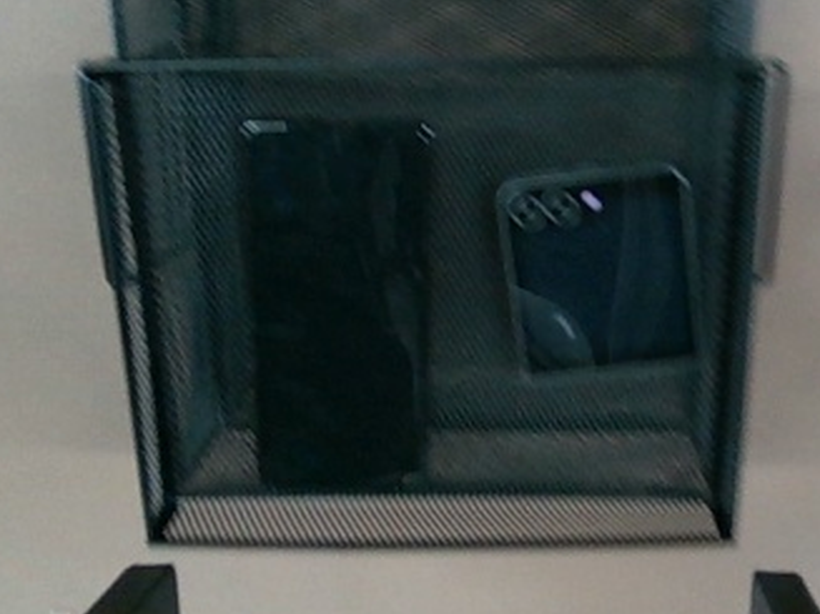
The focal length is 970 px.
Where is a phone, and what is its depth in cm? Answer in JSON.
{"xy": [334, 189], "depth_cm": 37.6}
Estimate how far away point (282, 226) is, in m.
0.381
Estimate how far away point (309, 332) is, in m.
0.395
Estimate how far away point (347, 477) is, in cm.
41.6
